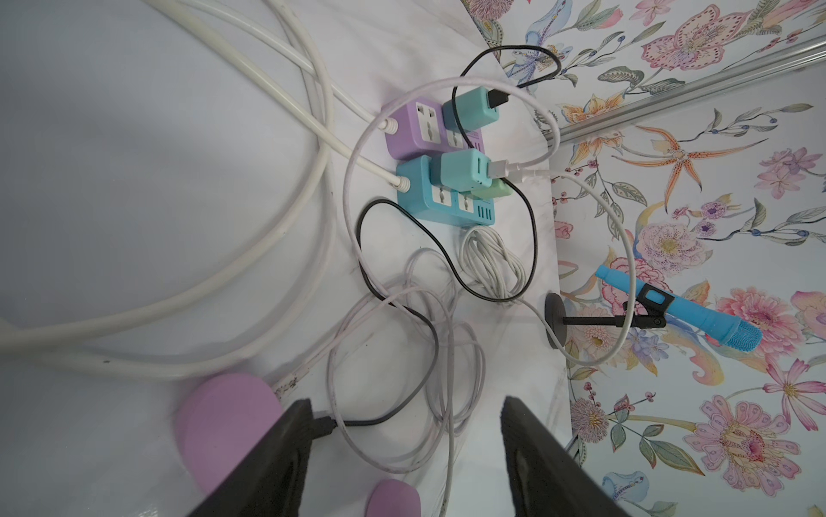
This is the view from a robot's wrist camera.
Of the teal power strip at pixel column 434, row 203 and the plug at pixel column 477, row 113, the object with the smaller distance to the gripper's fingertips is the teal power strip.
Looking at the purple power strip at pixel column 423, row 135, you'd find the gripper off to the left in this shot.
